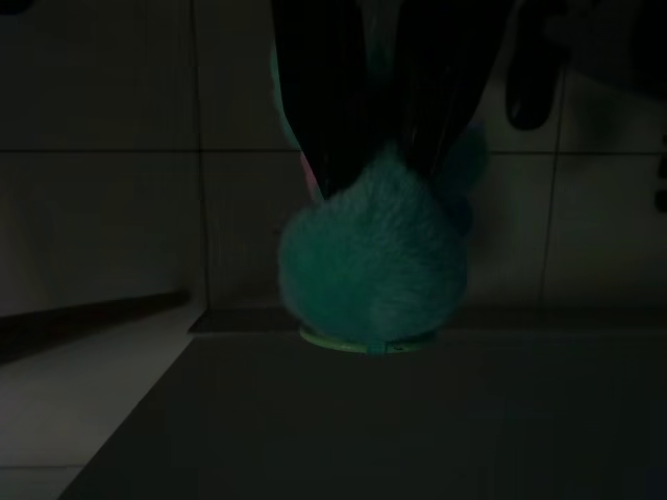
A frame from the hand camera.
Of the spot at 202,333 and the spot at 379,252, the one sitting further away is the spot at 202,333.
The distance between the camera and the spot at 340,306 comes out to 9cm.
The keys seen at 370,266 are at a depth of 8cm.
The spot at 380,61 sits 8cm from the camera.
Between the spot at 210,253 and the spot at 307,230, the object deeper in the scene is the spot at 210,253.
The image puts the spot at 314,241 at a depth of 8cm.
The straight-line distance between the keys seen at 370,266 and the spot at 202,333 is 64cm.
